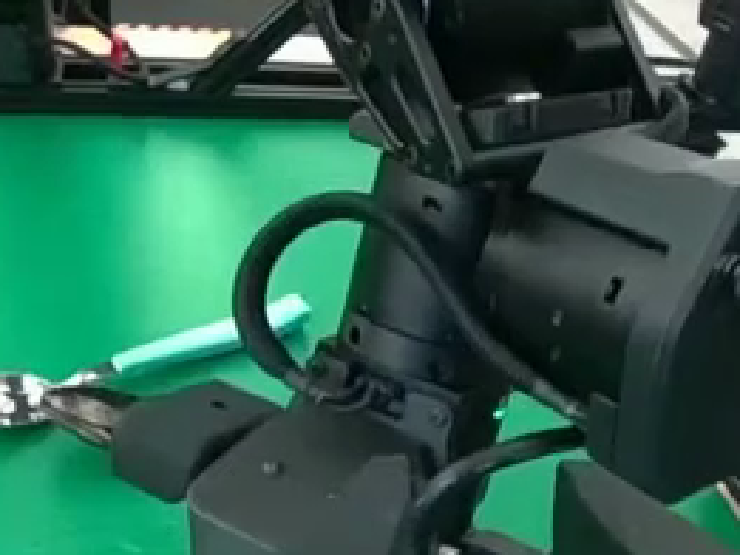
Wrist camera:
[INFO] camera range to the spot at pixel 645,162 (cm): 20.8
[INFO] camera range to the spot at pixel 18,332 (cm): 48.2
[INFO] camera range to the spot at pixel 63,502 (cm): 39.3
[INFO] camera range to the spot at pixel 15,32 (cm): 66.8
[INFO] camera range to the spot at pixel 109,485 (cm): 40.4
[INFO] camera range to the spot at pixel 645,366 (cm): 19.2
